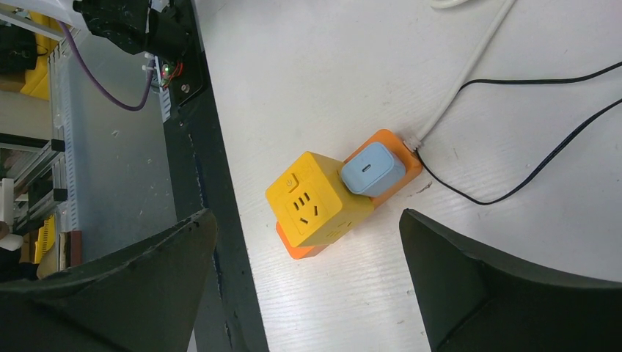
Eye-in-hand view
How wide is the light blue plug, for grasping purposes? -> 1.7 inches
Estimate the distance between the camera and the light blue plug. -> 9.6 inches
